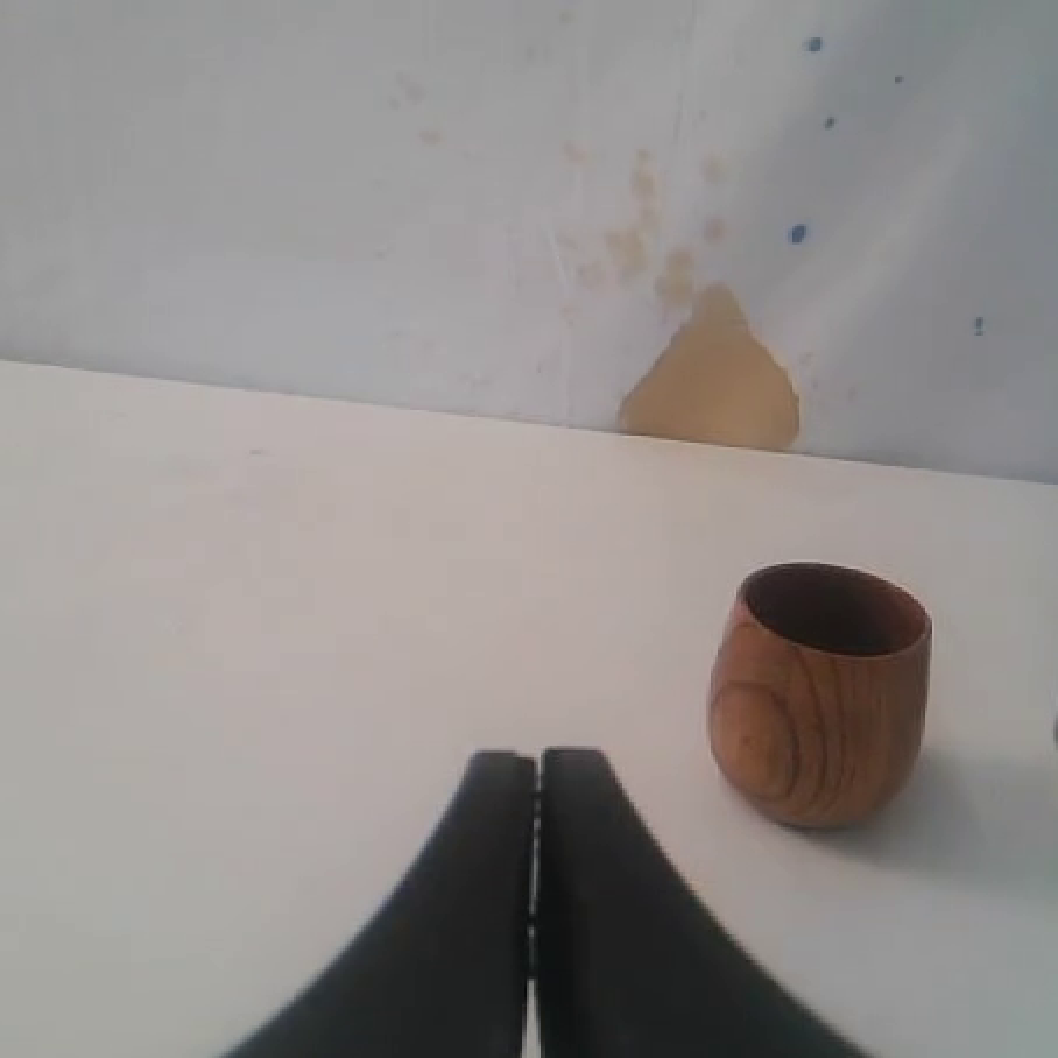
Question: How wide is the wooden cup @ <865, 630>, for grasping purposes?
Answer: approx. 7.1 cm

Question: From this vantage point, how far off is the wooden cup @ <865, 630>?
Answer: approx. 42.4 cm

